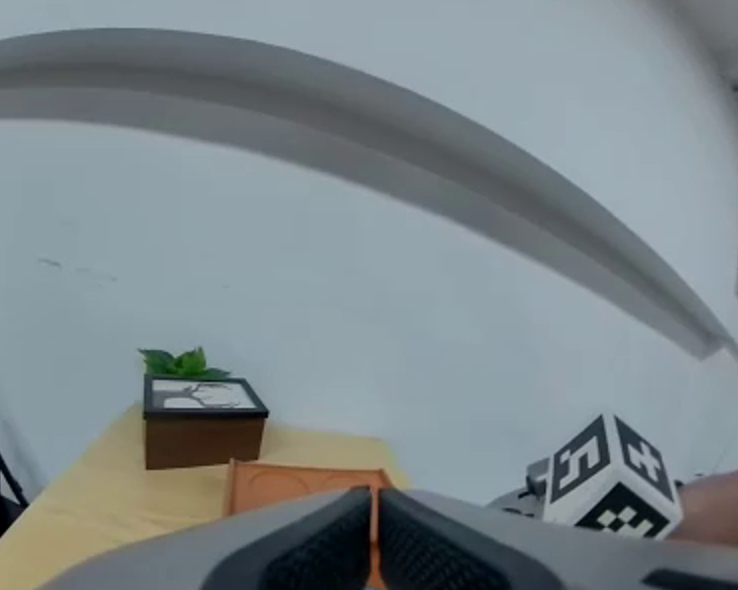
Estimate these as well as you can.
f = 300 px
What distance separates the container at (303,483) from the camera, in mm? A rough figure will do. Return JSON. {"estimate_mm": 385}
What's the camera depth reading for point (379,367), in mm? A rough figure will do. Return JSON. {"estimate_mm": 735}
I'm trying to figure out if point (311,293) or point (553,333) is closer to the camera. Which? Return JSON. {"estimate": "point (311,293)"}
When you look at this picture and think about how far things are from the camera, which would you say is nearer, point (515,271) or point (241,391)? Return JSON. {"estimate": "point (241,391)"}
